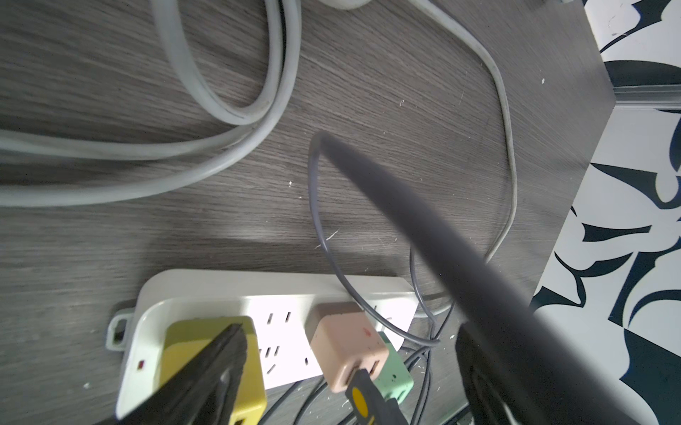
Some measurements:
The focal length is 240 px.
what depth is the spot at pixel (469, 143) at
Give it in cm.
Around 26.7 cm
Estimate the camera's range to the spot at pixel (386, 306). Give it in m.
Around 0.216 m
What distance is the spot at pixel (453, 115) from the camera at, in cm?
Around 23.7 cm
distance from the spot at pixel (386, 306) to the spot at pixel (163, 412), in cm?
Around 17.9 cm
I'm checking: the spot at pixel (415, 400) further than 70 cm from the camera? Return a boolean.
False
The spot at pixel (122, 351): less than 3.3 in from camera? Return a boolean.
False
